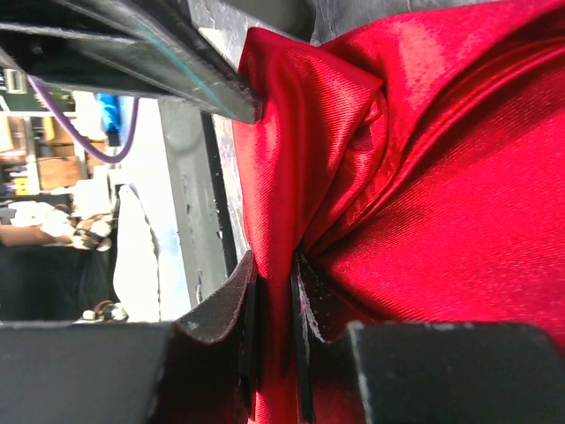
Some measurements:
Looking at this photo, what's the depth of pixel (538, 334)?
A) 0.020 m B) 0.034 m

B

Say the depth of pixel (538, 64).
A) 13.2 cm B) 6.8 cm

B

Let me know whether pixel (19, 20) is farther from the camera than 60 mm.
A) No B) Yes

B

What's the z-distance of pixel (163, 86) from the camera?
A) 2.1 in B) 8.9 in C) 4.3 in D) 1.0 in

C

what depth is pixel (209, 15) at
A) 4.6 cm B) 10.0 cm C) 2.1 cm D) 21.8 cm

D

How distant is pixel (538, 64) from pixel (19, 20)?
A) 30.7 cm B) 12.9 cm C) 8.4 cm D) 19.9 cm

B

